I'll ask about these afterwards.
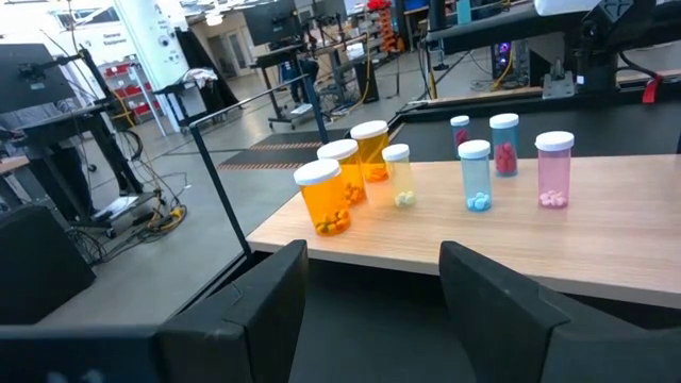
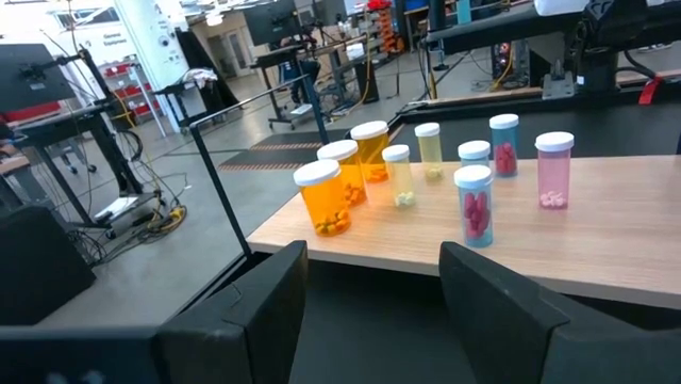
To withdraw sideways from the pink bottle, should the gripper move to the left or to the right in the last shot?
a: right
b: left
b: left

